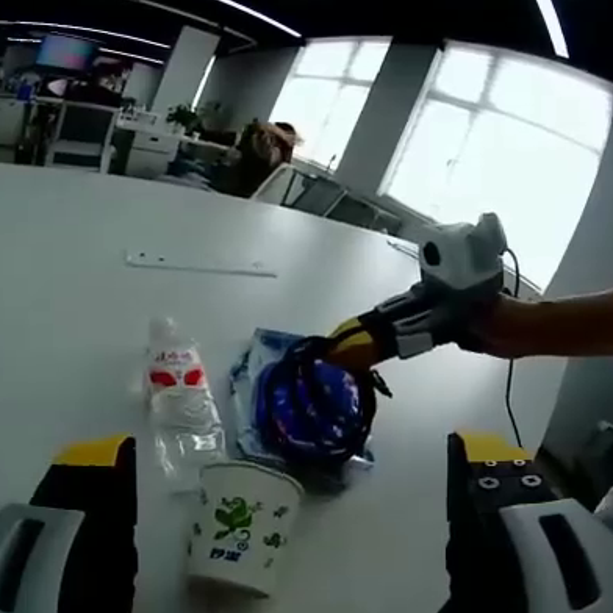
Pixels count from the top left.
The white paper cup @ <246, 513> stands 62 millimetres high.
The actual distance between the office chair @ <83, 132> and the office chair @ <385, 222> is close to 2471 millimetres.
